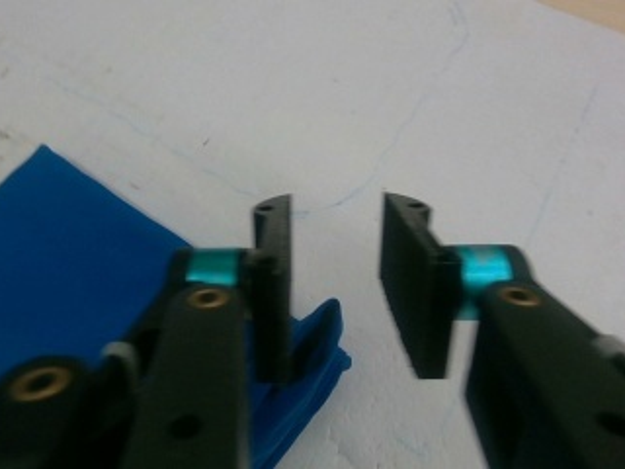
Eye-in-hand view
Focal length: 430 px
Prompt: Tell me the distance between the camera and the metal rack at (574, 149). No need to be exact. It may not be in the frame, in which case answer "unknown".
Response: unknown

